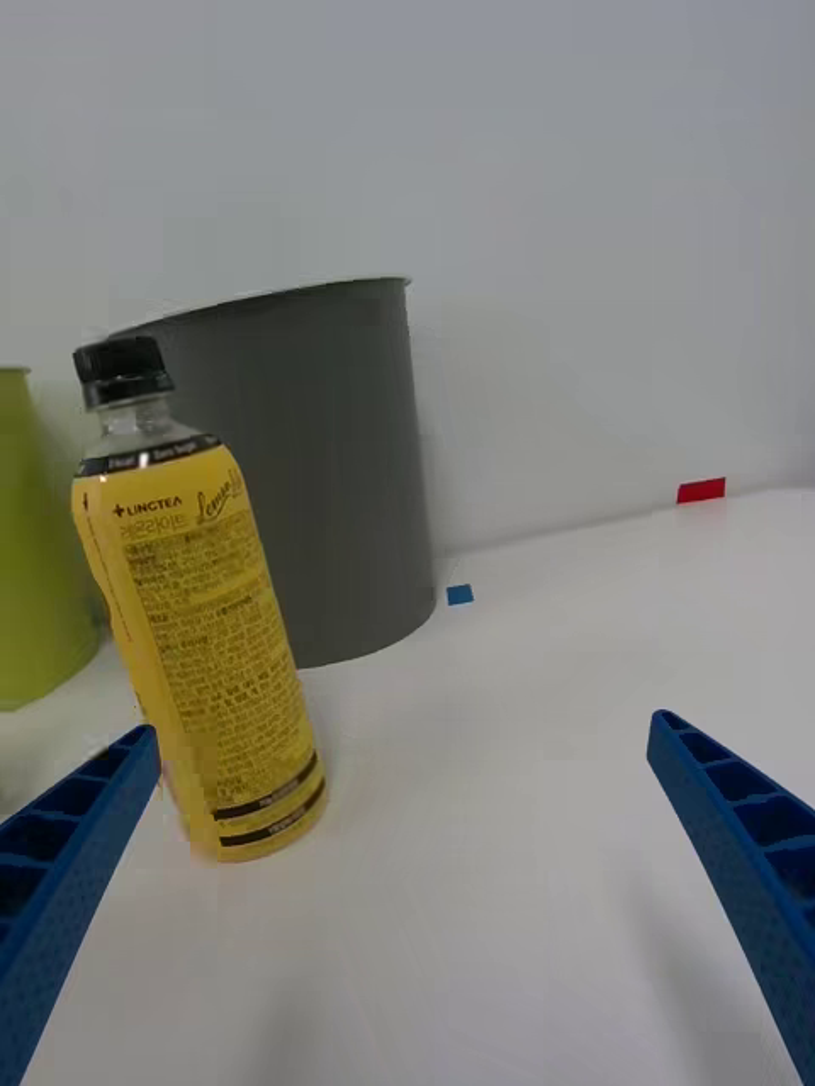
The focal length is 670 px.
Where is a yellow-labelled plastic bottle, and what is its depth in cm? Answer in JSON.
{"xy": [202, 654], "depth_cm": 24.2}
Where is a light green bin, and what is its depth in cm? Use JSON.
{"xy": [36, 554], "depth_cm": 48.0}
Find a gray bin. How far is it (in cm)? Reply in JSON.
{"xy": [306, 467], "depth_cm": 38.9}
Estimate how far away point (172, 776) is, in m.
0.263
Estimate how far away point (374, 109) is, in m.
0.496
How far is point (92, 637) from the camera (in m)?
0.549
